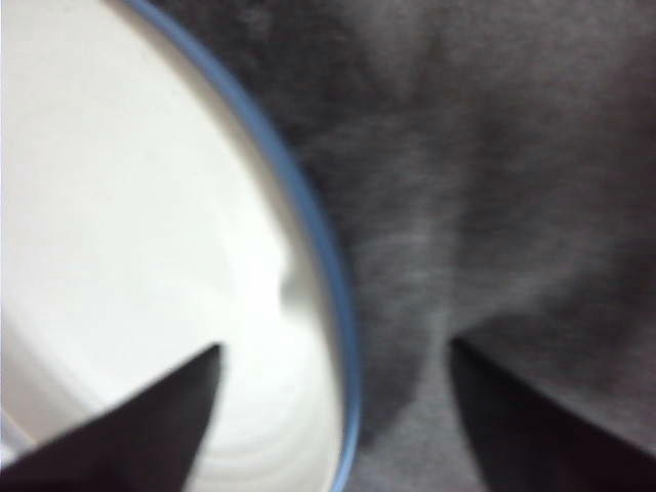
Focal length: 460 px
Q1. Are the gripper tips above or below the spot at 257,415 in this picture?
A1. above

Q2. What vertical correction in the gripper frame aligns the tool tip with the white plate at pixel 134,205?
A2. up by 3.0 cm

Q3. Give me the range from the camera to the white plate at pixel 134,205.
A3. approximately 15.0 cm

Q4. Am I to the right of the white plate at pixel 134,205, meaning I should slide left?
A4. yes

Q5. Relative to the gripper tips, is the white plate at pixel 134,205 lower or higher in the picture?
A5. higher

